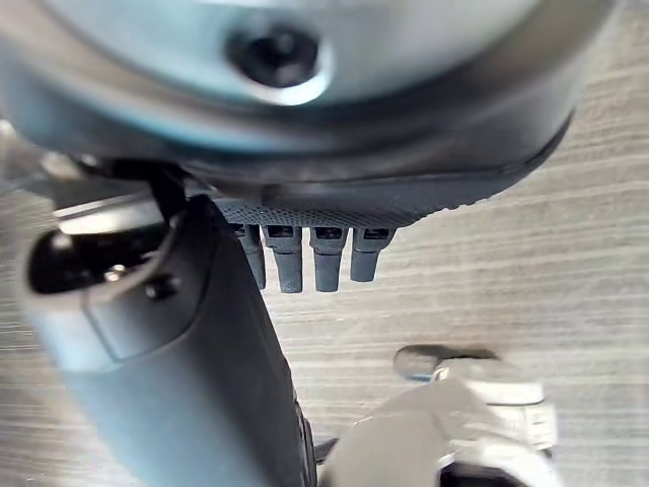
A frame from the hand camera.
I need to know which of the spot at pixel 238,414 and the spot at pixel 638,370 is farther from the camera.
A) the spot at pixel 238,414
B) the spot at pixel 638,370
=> B) the spot at pixel 638,370
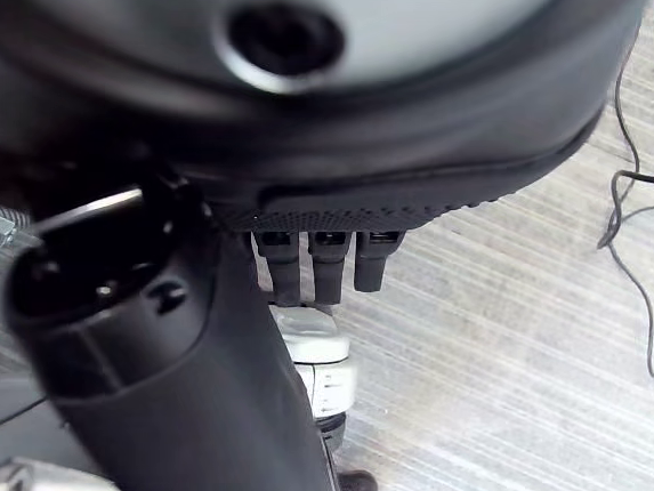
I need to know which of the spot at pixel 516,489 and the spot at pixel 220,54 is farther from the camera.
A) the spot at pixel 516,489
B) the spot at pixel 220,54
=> A) the spot at pixel 516,489
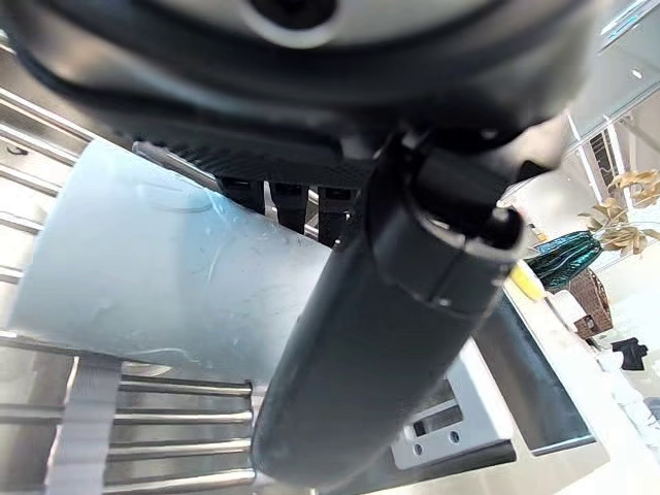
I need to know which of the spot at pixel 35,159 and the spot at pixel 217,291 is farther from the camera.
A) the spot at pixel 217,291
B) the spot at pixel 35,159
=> B) the spot at pixel 35,159
